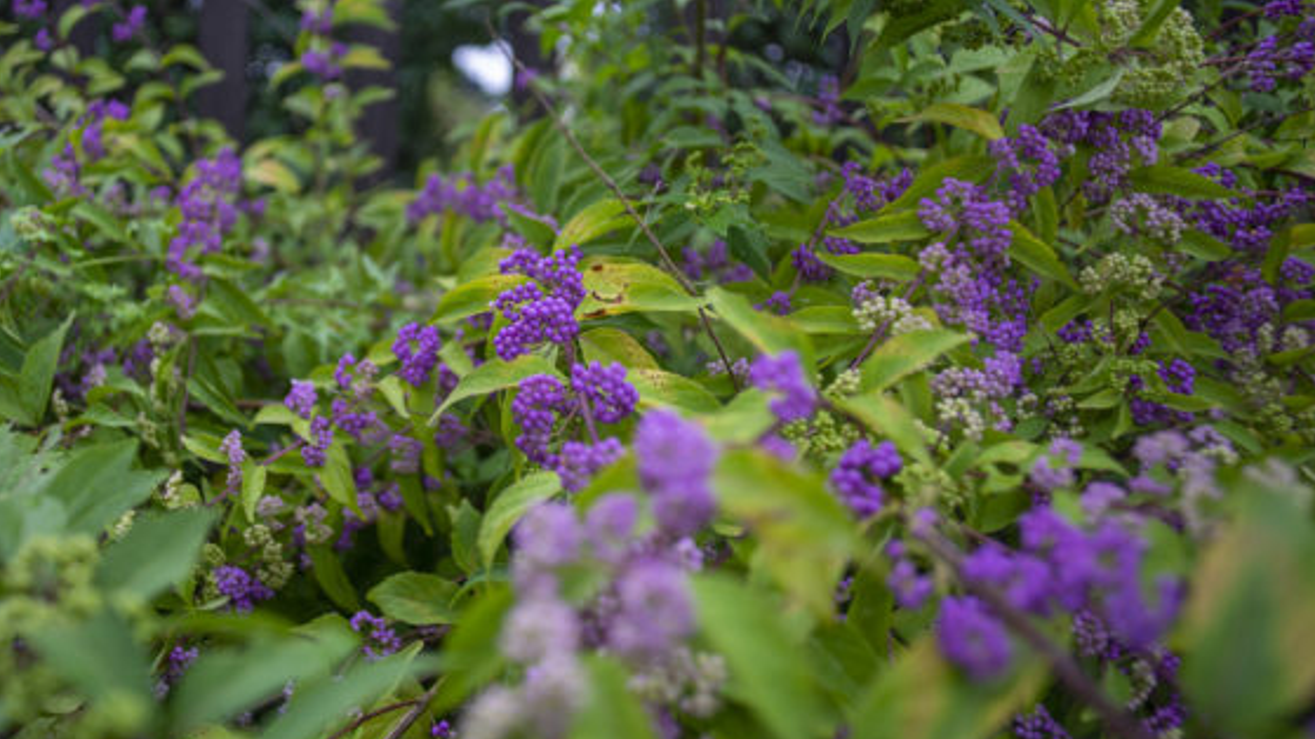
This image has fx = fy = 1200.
I'm curious how wide the purple berry cluster at (676, 471) is. (in mm)
23mm
real length of the purple berry cluster at (676, 471)? (in mm)
38mm
